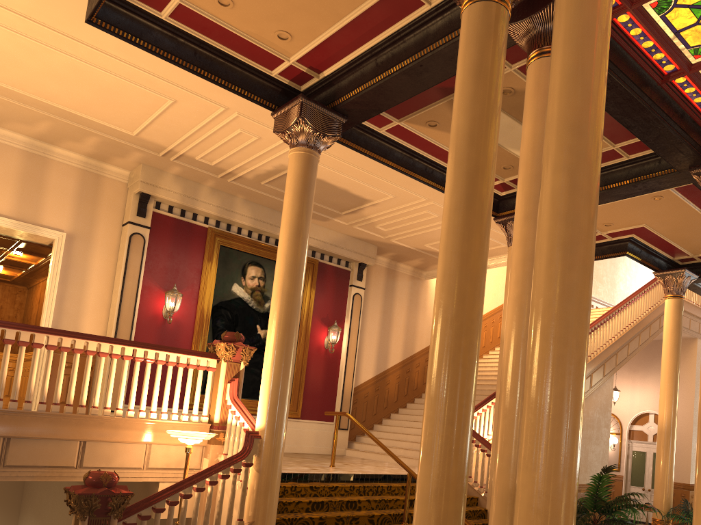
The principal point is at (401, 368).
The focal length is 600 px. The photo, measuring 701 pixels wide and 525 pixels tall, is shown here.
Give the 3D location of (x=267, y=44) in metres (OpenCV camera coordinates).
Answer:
(-1.44, -3.47, 6.36)

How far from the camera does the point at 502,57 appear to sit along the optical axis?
14.0 ft

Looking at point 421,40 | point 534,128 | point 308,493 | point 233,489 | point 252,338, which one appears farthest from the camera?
point 252,338

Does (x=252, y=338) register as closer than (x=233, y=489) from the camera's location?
No

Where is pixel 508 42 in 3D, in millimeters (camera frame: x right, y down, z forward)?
(989, -3032, 5534)

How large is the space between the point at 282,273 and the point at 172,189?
4.95 metres

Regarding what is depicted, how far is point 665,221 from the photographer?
10.3 meters

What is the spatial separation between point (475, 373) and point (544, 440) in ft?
2.82

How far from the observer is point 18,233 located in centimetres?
959

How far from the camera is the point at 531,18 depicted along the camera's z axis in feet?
15.8

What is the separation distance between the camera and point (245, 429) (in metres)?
7.11

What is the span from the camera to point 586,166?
11.4 feet

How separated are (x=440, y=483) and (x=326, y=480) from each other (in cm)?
479

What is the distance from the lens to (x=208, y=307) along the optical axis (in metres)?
11.2

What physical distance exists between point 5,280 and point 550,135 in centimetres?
1412

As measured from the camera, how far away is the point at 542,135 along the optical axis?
4.72 m

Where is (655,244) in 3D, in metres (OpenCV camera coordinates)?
(4.96, -2.40, 11.52)

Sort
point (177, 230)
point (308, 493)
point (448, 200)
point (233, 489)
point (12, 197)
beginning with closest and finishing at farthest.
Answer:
point (448, 200) → point (233, 489) → point (308, 493) → point (12, 197) → point (177, 230)

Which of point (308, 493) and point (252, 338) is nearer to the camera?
point (308, 493)

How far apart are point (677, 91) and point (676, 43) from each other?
0.84 meters

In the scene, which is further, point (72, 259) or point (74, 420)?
point (72, 259)

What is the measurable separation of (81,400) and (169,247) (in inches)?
196

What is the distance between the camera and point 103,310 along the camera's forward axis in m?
10.3
